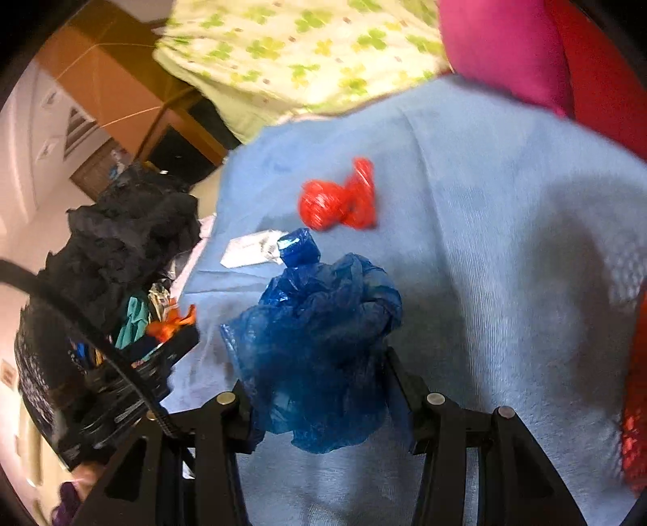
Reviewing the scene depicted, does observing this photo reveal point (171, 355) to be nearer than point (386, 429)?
No

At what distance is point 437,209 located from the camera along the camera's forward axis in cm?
19.4

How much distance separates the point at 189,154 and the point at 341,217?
0.942 m

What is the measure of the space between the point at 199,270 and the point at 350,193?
1.285ft

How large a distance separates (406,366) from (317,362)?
0.279ft

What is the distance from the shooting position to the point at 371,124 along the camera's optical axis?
0.399 meters

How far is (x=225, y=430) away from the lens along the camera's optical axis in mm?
63

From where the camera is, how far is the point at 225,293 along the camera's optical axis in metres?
0.354

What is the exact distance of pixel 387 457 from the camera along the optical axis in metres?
0.124

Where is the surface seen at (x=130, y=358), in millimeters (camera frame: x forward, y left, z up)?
(180, 194, -72)

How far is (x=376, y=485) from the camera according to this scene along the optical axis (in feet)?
0.385

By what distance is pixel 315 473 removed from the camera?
14.3 cm

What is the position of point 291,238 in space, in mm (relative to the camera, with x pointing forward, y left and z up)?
(119, 17, 23)

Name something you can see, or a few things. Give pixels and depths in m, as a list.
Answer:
- crumpled blue plastic bag (319, 344): 0.088 m

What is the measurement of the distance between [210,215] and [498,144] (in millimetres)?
749

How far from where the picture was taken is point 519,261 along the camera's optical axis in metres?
0.132

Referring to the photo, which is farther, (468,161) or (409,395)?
(468,161)
